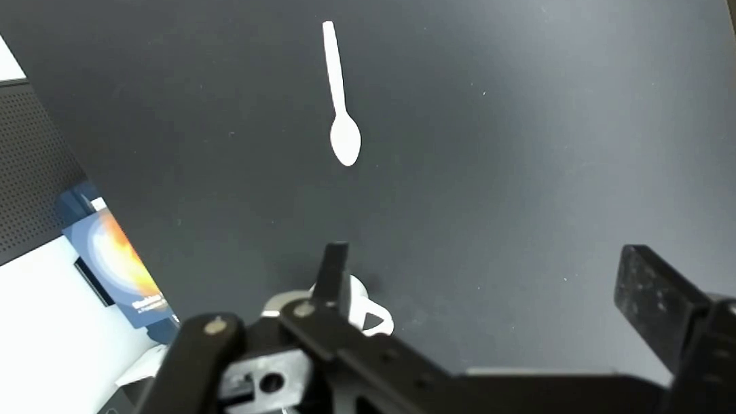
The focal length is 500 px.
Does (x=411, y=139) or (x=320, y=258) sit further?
(x=320, y=258)

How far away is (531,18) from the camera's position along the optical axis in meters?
0.464

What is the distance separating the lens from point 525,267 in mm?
552

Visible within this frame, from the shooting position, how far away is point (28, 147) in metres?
0.995

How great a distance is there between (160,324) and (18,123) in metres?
0.474

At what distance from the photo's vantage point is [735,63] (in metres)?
0.442

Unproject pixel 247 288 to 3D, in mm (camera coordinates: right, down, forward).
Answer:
(-151, 102, 636)

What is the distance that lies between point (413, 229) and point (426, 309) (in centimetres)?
10.4

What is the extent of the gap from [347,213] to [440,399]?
49.3 centimetres

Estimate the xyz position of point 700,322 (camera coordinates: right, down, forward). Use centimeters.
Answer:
(7.8, 2.7, 11.3)

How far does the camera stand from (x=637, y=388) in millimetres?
91

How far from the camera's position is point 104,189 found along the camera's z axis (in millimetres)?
628

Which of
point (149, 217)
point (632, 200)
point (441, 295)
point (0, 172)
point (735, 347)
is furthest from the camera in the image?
point (0, 172)

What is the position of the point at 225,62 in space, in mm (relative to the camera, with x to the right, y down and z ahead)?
(-151, -154, 540)

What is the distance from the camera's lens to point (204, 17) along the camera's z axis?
529 mm

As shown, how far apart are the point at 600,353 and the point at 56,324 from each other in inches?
36.74

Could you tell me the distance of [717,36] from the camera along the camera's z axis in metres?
0.437

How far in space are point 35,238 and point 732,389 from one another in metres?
1.112

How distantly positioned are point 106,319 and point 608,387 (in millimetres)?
1142

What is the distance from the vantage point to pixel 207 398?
89mm

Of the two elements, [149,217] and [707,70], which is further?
[149,217]

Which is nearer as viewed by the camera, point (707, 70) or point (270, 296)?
point (707, 70)

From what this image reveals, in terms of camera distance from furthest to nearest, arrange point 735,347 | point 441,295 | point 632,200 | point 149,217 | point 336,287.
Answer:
1. point 149,217
2. point 441,295
3. point 632,200
4. point 336,287
5. point 735,347
